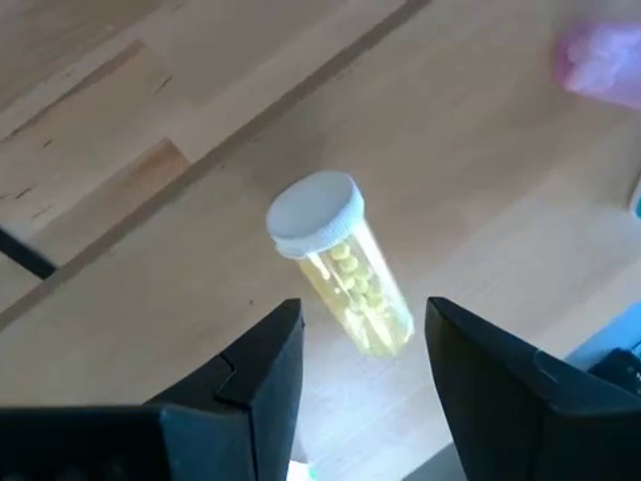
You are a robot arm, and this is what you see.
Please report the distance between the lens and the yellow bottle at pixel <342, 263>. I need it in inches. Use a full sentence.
The distance between the lens and the yellow bottle at pixel <342, 263> is 4.4 inches.
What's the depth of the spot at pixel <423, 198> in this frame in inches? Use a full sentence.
From where the picture was taken, the spot at pixel <423, 198> is about 5.7 inches away.
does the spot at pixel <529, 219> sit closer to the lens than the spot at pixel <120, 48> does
Yep
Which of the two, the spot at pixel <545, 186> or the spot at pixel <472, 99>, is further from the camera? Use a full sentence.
Of the spot at pixel <545, 186> and the spot at pixel <472, 99>, the more distant from the viewpoint is the spot at pixel <545, 186>.
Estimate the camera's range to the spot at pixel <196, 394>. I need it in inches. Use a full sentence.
The image puts the spot at pixel <196, 394> at a depth of 2.4 inches.
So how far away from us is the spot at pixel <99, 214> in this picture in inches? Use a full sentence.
From the look of it, the spot at pixel <99, 214> is 10.3 inches from the camera.
